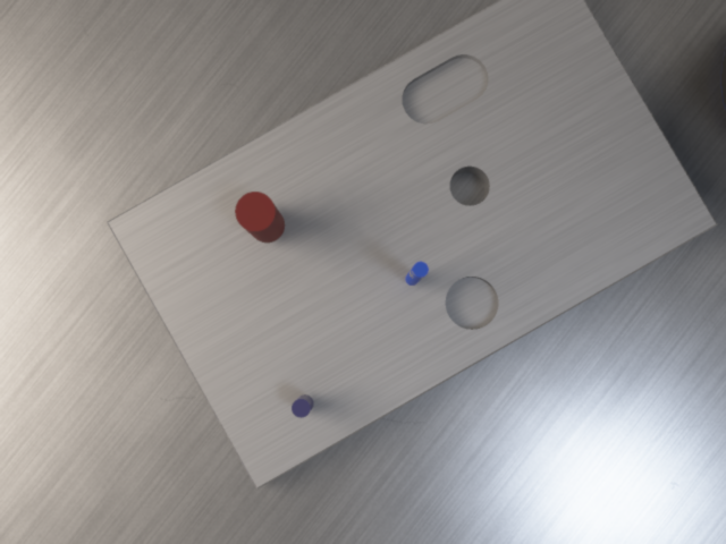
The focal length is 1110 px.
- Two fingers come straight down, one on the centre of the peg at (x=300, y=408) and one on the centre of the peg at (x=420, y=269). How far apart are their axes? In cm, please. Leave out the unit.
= 4.9
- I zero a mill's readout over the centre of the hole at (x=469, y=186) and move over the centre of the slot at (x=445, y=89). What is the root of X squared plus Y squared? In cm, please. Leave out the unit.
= 3.0
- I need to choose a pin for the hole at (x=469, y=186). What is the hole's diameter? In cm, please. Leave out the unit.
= 1.2
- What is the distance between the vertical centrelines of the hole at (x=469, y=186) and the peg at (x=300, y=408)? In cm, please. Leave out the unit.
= 8.1
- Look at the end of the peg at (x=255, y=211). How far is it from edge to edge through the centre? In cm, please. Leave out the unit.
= 1.1
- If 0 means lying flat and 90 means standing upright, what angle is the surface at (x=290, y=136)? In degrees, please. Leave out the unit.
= 0
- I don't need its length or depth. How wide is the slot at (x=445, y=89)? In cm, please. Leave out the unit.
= 1.5
